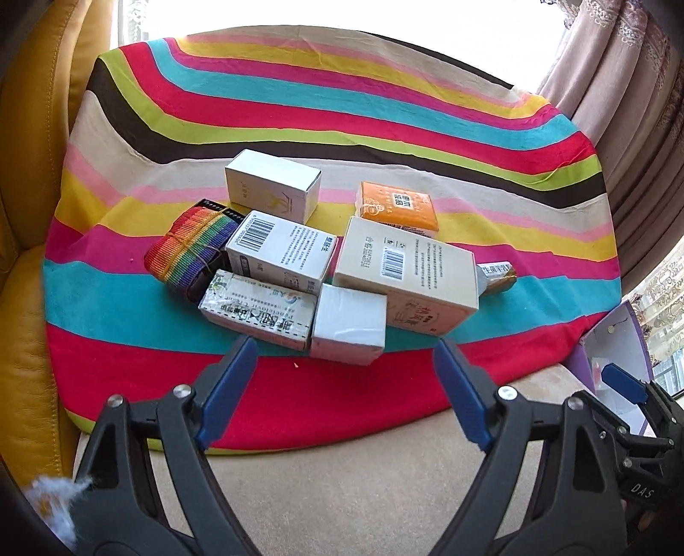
* **the upright white box at <274, 184> z-depth:** 0.205 m
* **barcoded white box position in the image:** <282, 252>
* **depth reading for the striped cloth at <299, 107>:** 0.371 m
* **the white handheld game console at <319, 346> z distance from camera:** no white handheld game console visible
